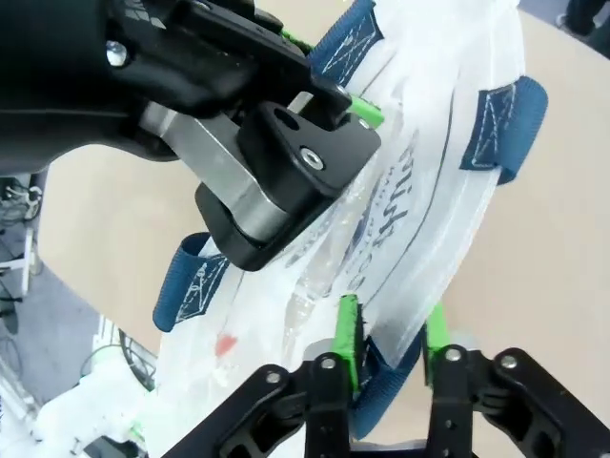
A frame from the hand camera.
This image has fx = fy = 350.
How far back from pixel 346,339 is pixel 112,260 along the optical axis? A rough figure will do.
12 in
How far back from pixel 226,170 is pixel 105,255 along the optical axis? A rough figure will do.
12 in
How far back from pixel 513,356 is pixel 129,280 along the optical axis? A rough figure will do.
13 in
